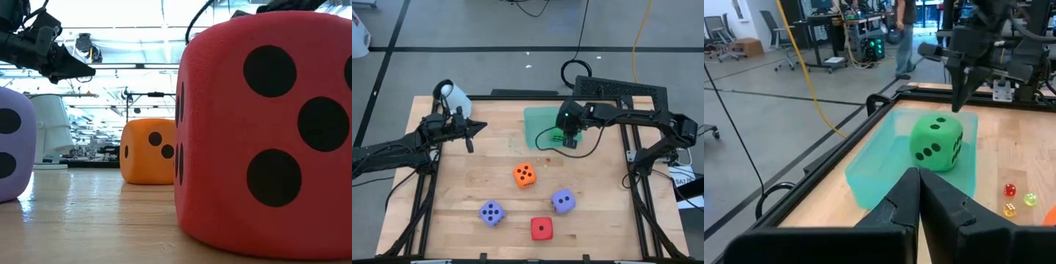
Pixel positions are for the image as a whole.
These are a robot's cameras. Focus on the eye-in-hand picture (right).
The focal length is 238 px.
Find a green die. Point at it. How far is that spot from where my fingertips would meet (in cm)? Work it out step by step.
Where the fingertips would meet: at (917, 176), depth ≈ 11.0 cm
Green die: at (948, 120), depth ≈ 42.0 cm
Ahead = object depth − fingertip depth = 42.0 − 11.0 = 31.0 cm
Right of the fingertips ≈ 8.3 cm
Down from the fingertips ≈ -4.4 cm
Total distance = √(ahead² + right² + down²) = √(31.0² + 8.3² + (-4.4)²) = 32.4 cm
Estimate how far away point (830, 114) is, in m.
2.666
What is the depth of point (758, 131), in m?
2.410
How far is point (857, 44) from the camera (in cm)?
430.7
